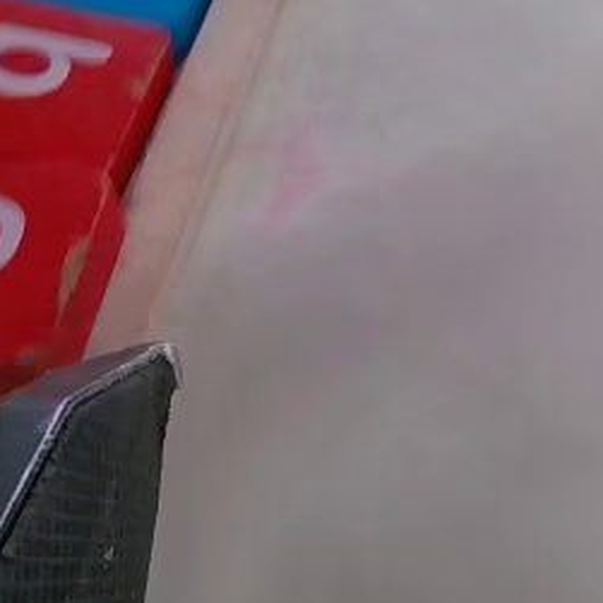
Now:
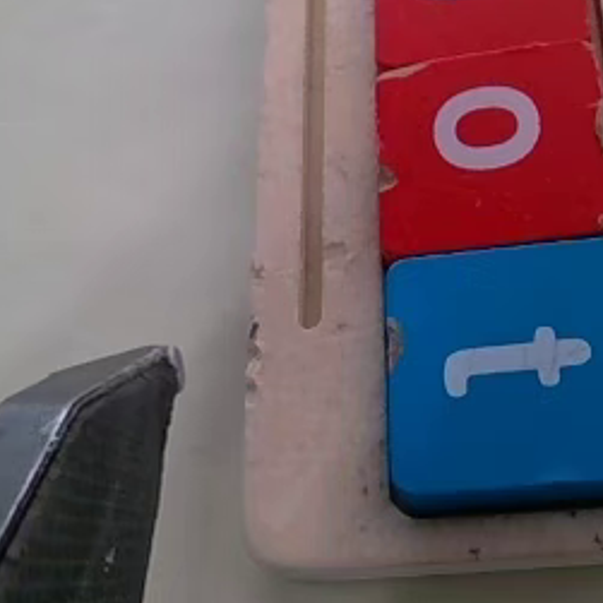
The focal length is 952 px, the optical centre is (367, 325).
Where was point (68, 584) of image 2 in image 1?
on the gripper
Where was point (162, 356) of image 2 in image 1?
on the gripper
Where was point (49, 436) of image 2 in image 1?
on the gripper
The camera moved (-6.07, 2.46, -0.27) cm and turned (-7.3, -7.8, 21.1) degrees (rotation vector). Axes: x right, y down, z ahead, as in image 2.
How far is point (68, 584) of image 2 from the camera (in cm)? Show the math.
Match in image 1: it moves with the camera, so can't triangulate
Estimated depth ≈ 7.1 cm
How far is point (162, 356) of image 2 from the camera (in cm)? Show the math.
Match in image 1: it moves with the camera, so can't triangulate
Estimated depth ≈ 9.8 cm
